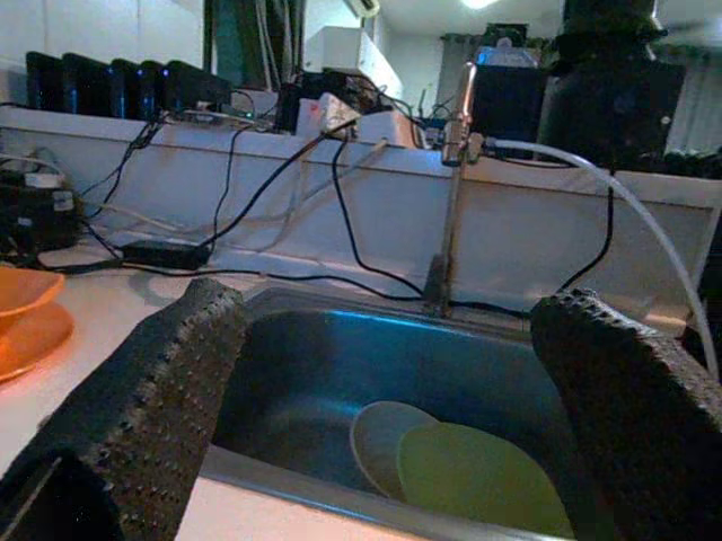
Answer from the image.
> please estimate depth for point [387, 312]
Depth: 66.0 centimeters.
> Judging from the image, how far is point [211, 268] from point [157, 338]?
The distance is about 72.1 centimeters.
> How far would I have to move to get from point [366, 416] to point [245, 198] in a straight line?
My estimate is 39.8 centimeters.
> Depth to point [191, 147], please.
Point [191, 147] sits about 74.8 centimeters away.
> Work out how far point [203, 236] is from the camera's viewpoint.
Looks like 77.3 centimeters.
